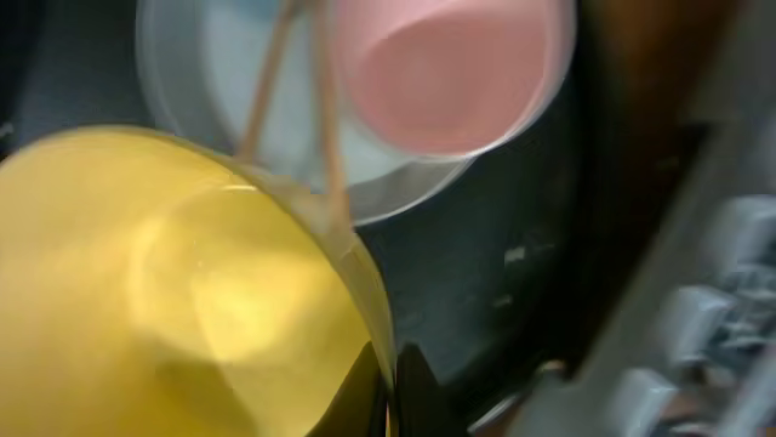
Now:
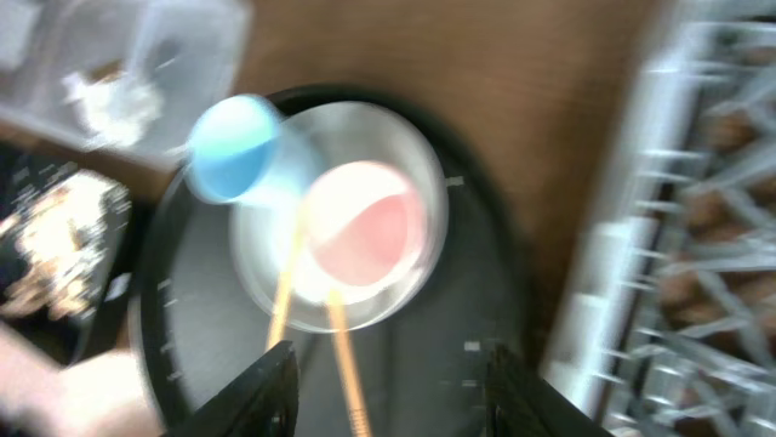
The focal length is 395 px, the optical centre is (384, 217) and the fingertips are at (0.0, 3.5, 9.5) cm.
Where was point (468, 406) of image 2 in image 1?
[499, 327]
